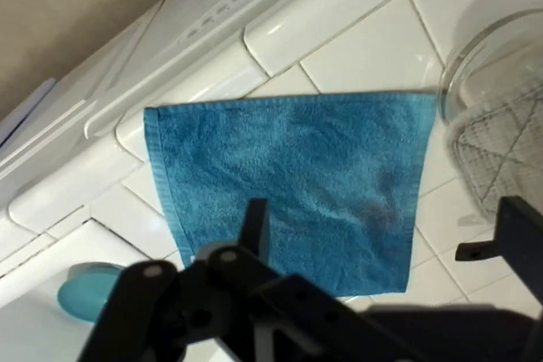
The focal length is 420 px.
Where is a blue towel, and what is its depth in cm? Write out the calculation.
Location: (291, 164)
Edge pixels: (161, 203), (418, 191)
Apparent size = √((418 − 161)² + (203 − 191)²) = 257 px
Actual size ≈ 28.6 cm
Depth = focal length × actual size / apparent size = 420 × 28.6 / 257 = 46.7 cm
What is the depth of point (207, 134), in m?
0.411
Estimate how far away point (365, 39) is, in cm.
38.2
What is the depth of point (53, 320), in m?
0.775
